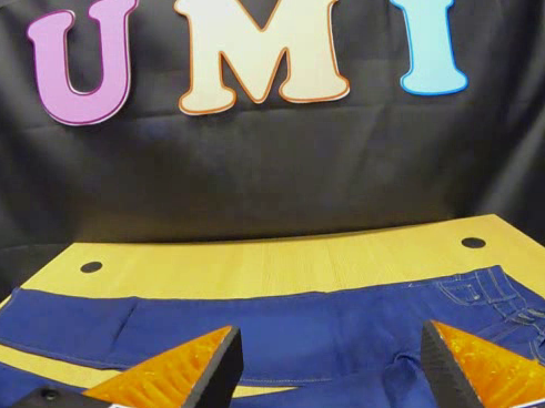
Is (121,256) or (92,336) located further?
(121,256)

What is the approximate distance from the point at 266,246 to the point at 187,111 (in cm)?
34.5

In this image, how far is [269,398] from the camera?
329mm

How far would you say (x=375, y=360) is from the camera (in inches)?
14.42

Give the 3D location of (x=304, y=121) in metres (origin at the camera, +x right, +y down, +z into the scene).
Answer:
(0.060, -0.182, 0.669)

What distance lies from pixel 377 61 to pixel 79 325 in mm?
773

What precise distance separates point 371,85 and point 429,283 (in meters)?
0.443

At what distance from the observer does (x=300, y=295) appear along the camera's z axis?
0.523m

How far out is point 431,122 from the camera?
675 mm

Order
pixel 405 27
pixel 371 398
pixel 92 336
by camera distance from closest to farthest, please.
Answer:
1. pixel 371 398
2. pixel 92 336
3. pixel 405 27

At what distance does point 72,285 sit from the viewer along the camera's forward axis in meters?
0.603

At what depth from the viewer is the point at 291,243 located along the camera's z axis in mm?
728

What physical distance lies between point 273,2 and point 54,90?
497mm

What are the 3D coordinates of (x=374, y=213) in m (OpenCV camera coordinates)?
(0.219, 0.025, 0.741)

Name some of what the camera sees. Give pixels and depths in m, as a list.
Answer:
- jeans [310,344]: 0.414 m
- table [288,266]: 0.634 m

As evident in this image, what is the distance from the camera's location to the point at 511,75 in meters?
0.662

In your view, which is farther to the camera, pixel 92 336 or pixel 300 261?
pixel 300 261

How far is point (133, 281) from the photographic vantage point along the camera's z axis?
2.039 feet
